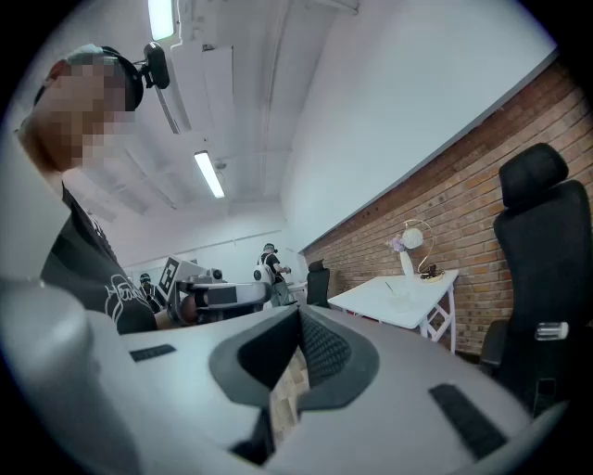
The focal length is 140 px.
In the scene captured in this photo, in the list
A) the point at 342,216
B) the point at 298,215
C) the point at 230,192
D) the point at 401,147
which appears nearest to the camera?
the point at 401,147

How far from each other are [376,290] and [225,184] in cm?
339.6

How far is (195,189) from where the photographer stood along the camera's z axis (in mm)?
2962

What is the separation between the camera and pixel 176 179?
2415 millimetres

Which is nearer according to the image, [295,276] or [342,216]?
[342,216]

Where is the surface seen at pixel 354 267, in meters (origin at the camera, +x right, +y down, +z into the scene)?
(0.718, 0.391, 1.684)

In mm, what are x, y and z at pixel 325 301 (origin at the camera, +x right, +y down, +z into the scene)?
(358, 837, 1686)

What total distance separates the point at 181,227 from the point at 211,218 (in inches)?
37.21

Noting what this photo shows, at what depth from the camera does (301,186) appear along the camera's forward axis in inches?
93.88

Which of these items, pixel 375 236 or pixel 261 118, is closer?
pixel 375 236

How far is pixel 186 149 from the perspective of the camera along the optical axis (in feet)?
6.10

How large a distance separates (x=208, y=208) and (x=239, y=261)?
178.9 centimetres

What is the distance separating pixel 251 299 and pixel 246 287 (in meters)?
0.02

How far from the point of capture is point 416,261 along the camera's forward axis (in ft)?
2.87

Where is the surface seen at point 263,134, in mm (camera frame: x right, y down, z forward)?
(-569, -1696, 1999)

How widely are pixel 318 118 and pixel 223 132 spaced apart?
145.9cm

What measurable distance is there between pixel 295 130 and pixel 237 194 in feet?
7.13

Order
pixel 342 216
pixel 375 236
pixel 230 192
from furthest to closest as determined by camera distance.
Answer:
1. pixel 230 192
2. pixel 342 216
3. pixel 375 236

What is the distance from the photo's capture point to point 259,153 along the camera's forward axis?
235.9 centimetres

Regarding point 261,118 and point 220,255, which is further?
point 220,255

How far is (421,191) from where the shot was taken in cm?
74.5

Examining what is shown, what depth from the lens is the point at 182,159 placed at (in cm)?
200.6

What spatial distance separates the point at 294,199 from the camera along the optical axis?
292.0 cm
